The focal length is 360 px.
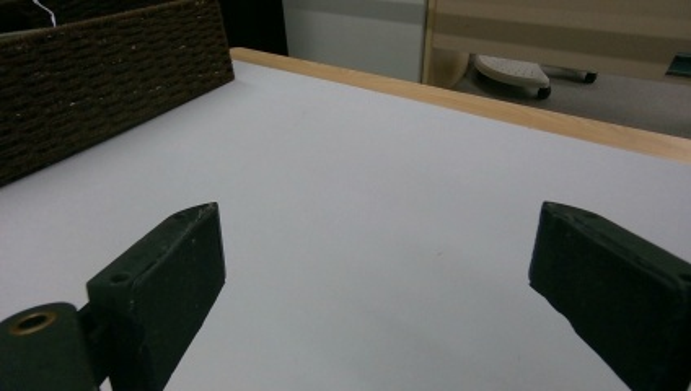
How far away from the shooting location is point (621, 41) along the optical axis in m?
1.105

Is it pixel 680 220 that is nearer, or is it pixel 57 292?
pixel 57 292

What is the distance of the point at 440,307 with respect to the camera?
0.751ft

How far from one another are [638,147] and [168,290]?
47.8 centimetres

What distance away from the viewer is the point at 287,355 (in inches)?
8.24

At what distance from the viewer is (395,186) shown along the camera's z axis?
326mm

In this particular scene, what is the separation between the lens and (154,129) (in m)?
0.439

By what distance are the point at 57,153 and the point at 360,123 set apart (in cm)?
33.7

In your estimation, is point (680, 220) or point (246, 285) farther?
point (680, 220)

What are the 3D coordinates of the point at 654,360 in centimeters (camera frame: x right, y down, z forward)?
(5.6, 3.0, 6.4)

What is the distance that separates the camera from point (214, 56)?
50.0 cm

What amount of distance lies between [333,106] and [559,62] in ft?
3.767

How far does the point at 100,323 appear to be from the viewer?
0.061 m

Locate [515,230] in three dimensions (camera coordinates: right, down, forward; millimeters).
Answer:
(134, 28, 277)

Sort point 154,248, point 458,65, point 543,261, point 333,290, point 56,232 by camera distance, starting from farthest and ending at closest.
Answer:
point 458,65 → point 56,232 → point 333,290 → point 543,261 → point 154,248

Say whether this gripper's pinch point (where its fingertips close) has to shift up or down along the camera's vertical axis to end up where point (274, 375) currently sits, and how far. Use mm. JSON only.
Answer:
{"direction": "down", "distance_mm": 96}

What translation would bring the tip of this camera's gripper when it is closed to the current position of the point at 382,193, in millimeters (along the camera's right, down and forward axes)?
(25, -8, 208)

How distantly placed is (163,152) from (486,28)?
1298 millimetres

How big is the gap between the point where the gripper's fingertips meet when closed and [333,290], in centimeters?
14.4

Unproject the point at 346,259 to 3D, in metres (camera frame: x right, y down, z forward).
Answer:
(0.001, 0.048, 0.263)

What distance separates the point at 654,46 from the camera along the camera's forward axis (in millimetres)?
1069

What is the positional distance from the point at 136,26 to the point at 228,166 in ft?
0.687

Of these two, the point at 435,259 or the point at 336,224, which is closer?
the point at 435,259

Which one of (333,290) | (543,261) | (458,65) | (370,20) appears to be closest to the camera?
(543,261)

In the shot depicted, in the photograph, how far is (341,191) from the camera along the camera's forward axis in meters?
0.325

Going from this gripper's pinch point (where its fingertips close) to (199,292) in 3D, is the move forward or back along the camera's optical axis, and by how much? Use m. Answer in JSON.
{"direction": "back", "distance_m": 0.031}
